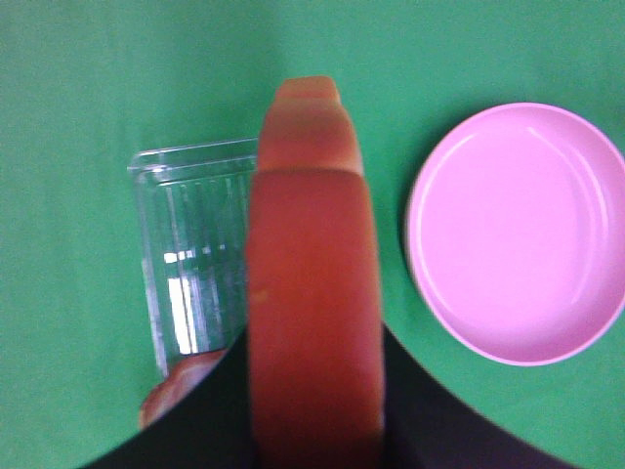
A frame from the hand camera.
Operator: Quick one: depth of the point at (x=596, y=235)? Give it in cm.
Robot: Roughly 42.1 cm
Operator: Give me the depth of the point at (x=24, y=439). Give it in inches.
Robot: Roughly 13.2 in
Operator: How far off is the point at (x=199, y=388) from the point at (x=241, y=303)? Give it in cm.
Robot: Roughly 29.2 cm
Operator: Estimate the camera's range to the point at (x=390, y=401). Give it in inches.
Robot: Roughly 3.0 in
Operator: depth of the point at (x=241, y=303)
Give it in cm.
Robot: Roughly 36.8 cm
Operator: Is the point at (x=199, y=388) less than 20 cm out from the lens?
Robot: Yes
